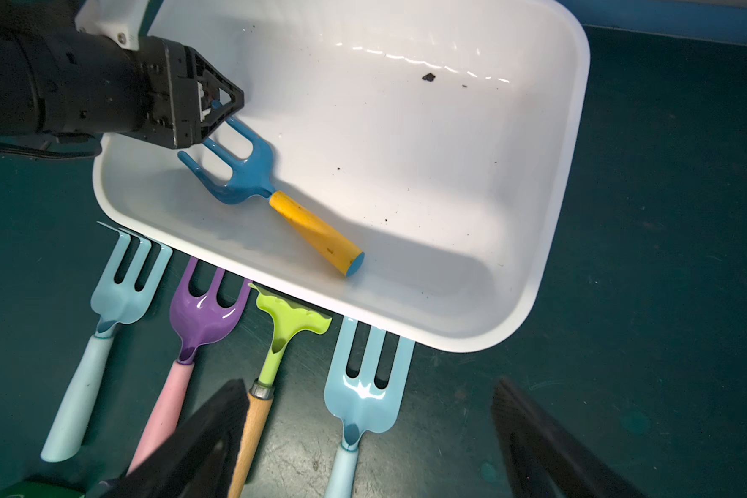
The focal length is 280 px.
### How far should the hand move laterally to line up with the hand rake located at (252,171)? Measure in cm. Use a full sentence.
The lateral move that lines the hand up with the hand rake located at (252,171) is 11.0 centimetres left.

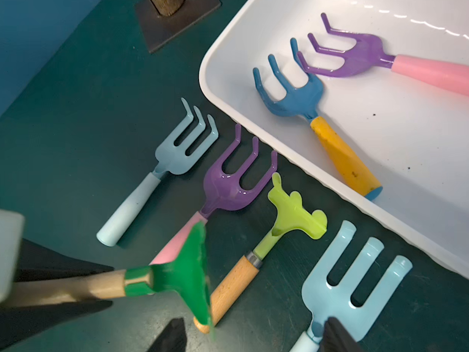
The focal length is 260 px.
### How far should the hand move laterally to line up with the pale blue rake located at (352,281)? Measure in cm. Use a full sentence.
The lateral move that lines the hand up with the pale blue rake located at (352,281) is 10.1 centimetres right.

